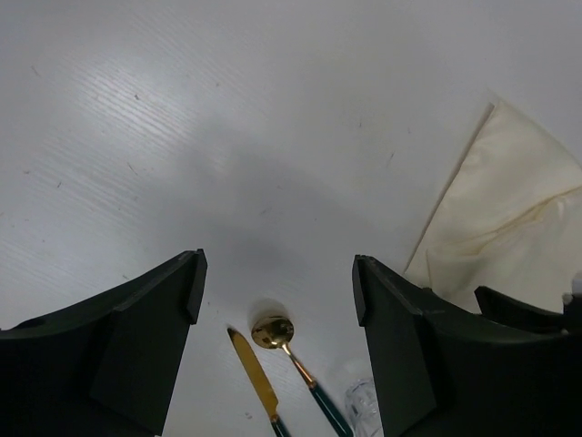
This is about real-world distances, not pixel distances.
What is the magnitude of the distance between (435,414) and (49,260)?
0.312 meters

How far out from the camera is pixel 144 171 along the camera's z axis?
29.3 cm

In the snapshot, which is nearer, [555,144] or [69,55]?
[69,55]

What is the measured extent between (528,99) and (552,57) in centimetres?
4.9

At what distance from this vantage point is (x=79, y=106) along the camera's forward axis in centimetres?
27.2

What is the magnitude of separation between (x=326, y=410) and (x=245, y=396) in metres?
0.091

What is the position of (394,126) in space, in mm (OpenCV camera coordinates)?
(98, -91, 339)

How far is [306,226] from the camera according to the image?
33.8 centimetres

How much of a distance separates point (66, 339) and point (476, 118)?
0.393m

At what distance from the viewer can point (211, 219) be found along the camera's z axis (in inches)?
12.37

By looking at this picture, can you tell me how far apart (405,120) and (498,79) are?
11.1 cm

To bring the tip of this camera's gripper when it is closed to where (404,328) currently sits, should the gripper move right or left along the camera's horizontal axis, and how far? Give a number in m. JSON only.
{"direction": "right", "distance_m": 0.034}

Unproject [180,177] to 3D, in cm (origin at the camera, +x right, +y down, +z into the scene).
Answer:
(-9.3, -3.8, 30.1)

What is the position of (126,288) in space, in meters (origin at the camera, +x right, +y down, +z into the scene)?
(-0.048, 0.019, 0.103)

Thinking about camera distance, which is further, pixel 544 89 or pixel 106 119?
pixel 544 89

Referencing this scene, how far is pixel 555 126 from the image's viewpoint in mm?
383

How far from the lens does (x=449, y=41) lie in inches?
13.22

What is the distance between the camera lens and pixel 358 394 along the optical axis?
0.391 metres

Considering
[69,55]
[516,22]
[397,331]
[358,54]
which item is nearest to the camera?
[397,331]

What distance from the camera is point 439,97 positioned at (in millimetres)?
344

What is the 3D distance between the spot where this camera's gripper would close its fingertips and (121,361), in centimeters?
7.5

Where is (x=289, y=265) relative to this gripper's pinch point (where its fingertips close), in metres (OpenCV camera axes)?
(0.005, 0.025, 0.191)

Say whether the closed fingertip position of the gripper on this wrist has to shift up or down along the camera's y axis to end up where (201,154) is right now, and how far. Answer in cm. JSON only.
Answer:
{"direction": "up", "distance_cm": 7.4}

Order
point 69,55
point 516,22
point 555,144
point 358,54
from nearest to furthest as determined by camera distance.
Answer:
point 69,55 → point 358,54 → point 516,22 → point 555,144

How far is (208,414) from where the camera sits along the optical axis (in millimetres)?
351

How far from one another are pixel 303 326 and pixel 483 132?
0.880ft

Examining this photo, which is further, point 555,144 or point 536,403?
point 555,144
